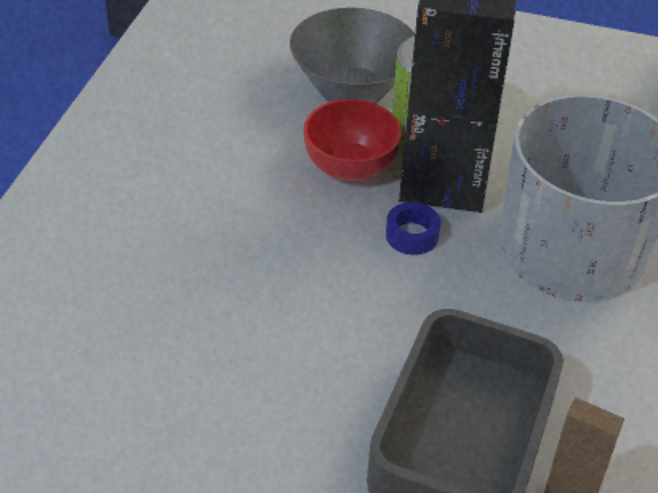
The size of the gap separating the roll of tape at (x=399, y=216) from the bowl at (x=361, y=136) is 4 cm.
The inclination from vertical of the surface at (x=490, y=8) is 89 deg.
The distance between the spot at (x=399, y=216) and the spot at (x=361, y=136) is 12 cm.
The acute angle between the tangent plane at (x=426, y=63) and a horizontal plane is 90 deg.
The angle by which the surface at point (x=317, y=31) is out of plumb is 29 deg.
